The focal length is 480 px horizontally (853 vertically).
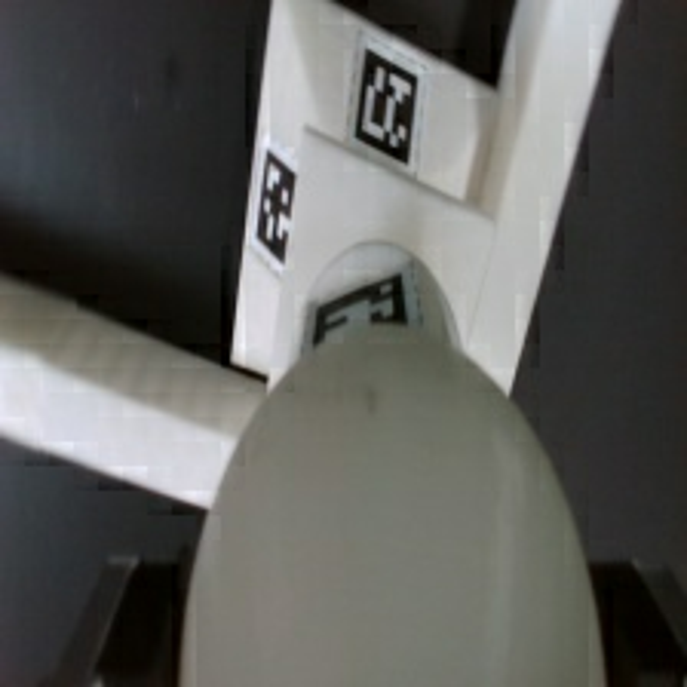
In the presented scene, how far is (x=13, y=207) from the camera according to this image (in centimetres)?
19.1

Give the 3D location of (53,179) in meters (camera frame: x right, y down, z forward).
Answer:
(-0.115, -0.035, 0.189)

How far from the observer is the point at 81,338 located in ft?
0.58

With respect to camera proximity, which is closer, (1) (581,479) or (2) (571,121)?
(2) (571,121)

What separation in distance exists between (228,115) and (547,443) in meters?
0.16

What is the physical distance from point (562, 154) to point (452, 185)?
37 mm

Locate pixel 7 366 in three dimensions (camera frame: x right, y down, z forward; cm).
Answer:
(-12.3, 0.6, 17.5)

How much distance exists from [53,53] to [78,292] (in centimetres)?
5.3

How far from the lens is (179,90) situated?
0.18 m

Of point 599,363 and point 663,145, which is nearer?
point 663,145

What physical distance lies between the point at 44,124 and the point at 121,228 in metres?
0.03

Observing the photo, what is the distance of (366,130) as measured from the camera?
6.67 inches

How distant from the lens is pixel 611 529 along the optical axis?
0.787 feet

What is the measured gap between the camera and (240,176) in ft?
0.63

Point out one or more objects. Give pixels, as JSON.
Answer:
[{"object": "bulb", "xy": [369, 507]}]

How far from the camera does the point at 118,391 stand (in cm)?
17.6

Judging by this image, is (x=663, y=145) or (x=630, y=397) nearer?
(x=663, y=145)

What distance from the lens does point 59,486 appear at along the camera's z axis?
0.729 feet
